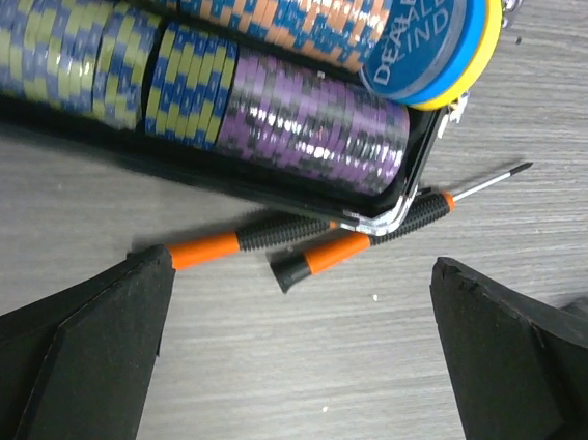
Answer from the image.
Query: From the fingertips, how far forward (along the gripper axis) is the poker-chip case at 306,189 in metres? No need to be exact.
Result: 0.04 m.
